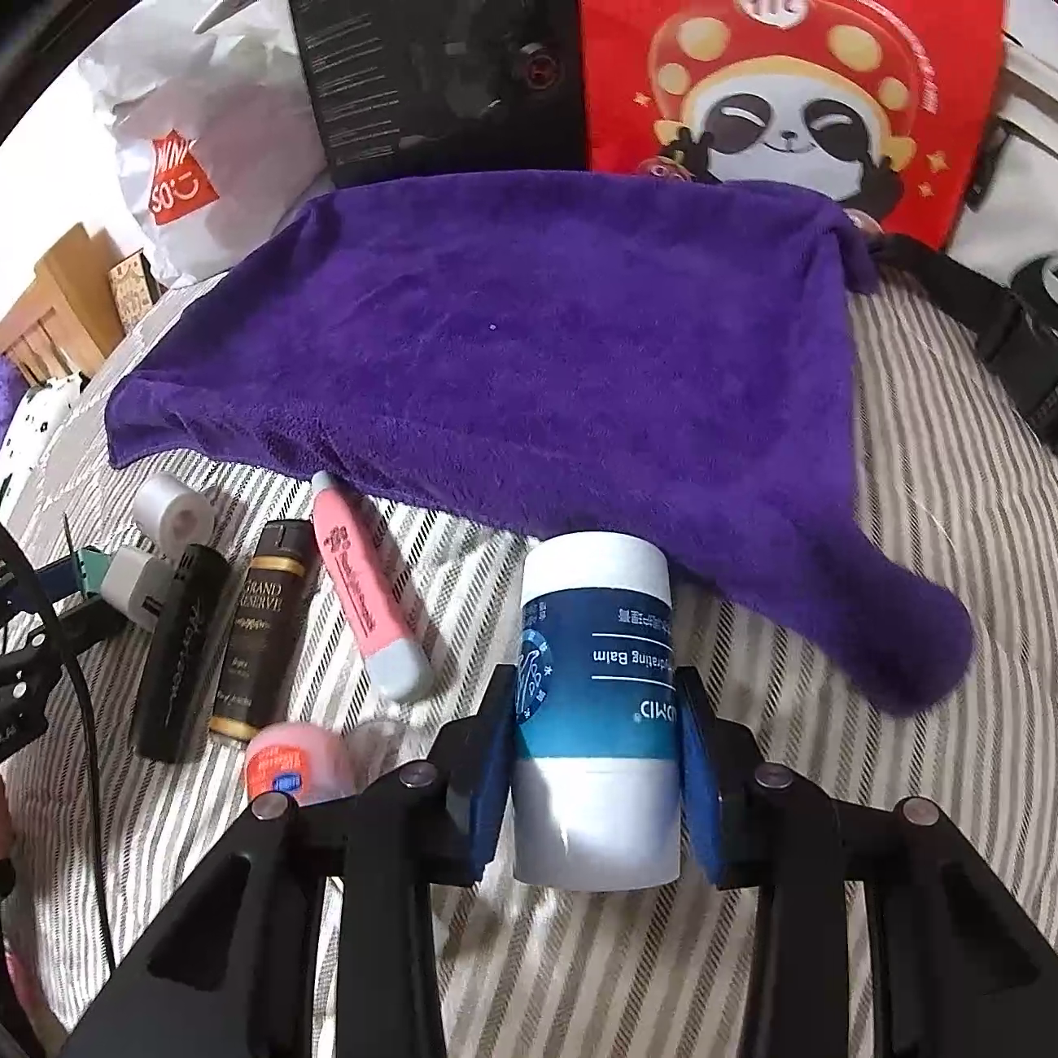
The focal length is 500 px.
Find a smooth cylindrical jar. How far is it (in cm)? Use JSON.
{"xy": [596, 776], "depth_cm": 8.2}
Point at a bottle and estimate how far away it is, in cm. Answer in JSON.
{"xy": [398, 670], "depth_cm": 12.1}
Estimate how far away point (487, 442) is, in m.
0.121
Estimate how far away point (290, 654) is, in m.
0.134
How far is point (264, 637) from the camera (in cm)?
12.8
